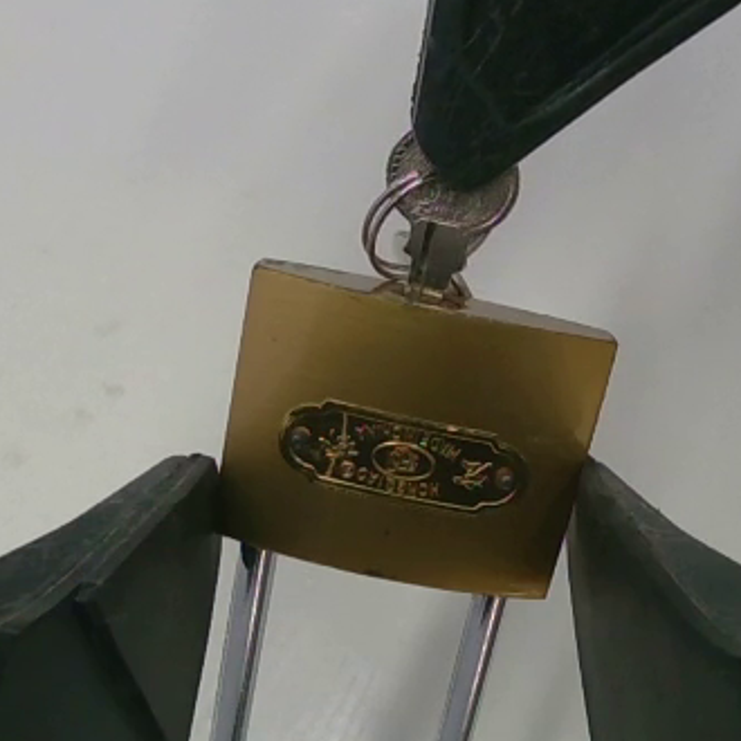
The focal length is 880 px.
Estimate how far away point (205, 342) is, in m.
0.372
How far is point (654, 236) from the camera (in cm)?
38.7
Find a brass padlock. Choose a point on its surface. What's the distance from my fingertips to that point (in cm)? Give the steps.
Where the fingertips would meet: pixel (393, 472), depth ≈ 15.0 cm
Brass padlock: pixel (407, 434), depth ≈ 13.0 cm
Forward = object depth - fingertip depth = 13.0 - 15.0 = -2.0 cm
Right of the fingertips ≈ 0.3 cm
Down from the fingertips ≈ -0.8 cm
Distance = sqrt(forward^2 + right^2 + down^2) = sqrt((-2.0)^2 + 0.3^2 + (-0.8)^2) = 2.2 cm
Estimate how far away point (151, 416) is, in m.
0.356
